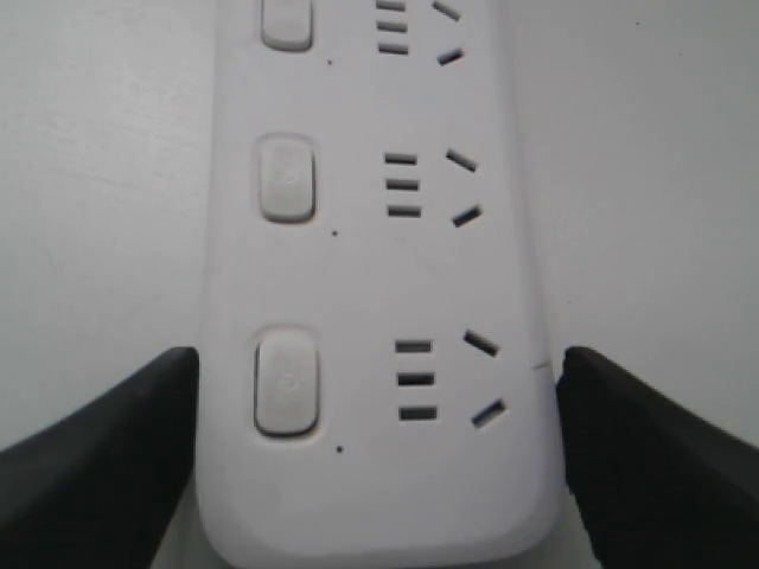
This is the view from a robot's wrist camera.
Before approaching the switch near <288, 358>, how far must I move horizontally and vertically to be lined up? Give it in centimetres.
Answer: 1.8 cm to the left / 1.7 cm up
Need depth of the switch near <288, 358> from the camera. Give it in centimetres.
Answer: 10.8 cm
